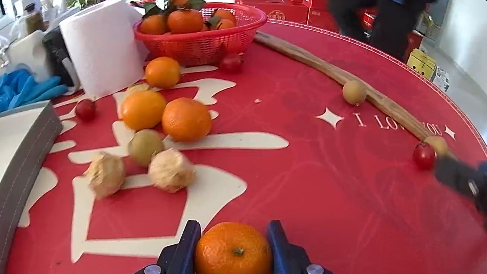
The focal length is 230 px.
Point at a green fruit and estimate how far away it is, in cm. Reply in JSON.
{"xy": [144, 147], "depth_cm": 14.1}
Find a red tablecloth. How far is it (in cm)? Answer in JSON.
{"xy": [312, 214], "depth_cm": 13.6}
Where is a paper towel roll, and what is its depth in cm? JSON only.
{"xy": [101, 43], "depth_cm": 17.4}
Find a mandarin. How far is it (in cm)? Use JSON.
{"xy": [233, 260], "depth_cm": 9.0}
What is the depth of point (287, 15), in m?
1.09
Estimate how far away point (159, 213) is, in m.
0.14
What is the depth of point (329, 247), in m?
0.12
